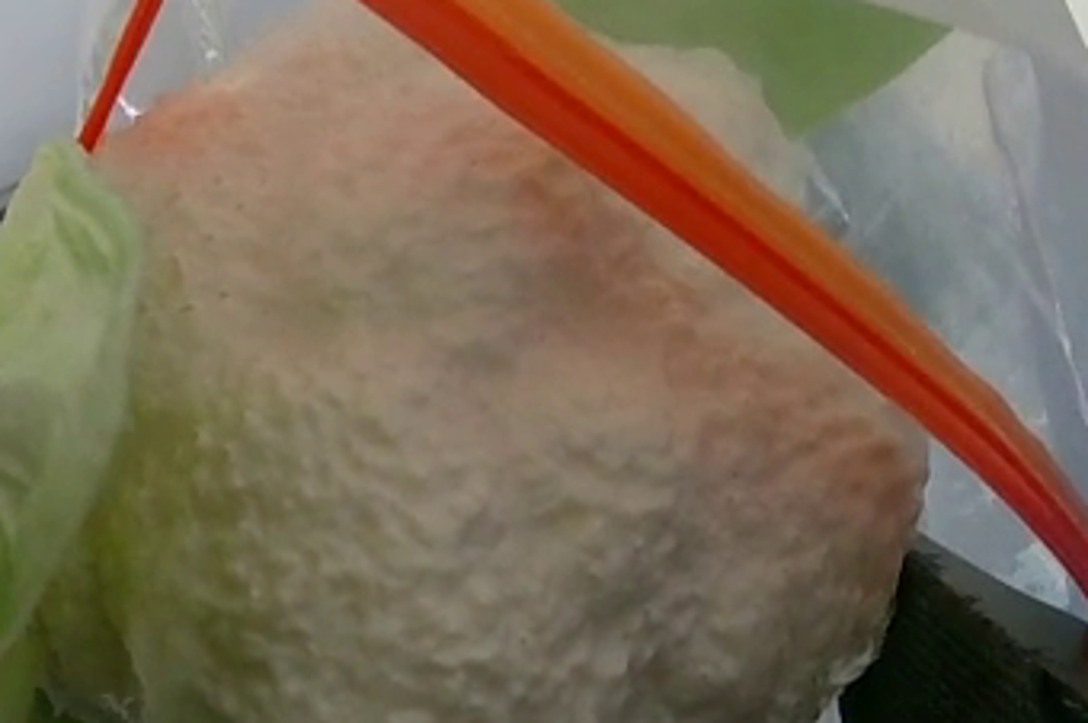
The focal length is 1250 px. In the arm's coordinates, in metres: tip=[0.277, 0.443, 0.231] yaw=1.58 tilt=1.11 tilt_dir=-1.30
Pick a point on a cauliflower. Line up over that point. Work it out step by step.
Cauliflower: at (369, 481)
Spot straight below the gripper: right of the picture
Error right in the picture ≈ 0.014 m, after correcting for the viewing angle (in raw pixels, the point is left of the landing spot)
Error up in the picture ≈ 0.054 m
Picture right, in the arm's axes = (cos(yaw), sin(yaw)) = (cos(1.58), sin(1.58)) = (-0.009, 1.000)
Picture up, in the arm's axes = (-sin(yaw), cos(yaw)) = (-1.000, -0.009)
Move = error right × picture right + error up × picture up = 0.014 × (-0.009, 1.000) + 0.054 × (-1.000, -0.009) = (-0.054, 0.014) m
New position = tip + move = (0.277, 0.443) + (-0.054, 0.014) = (0.223, 0.457) m
Distance to move = √((-0.054)² + 0.014²) = 0.056 m
Lined up before the move (within 0.02 m)? 0.056 ≥ 0.02, so no
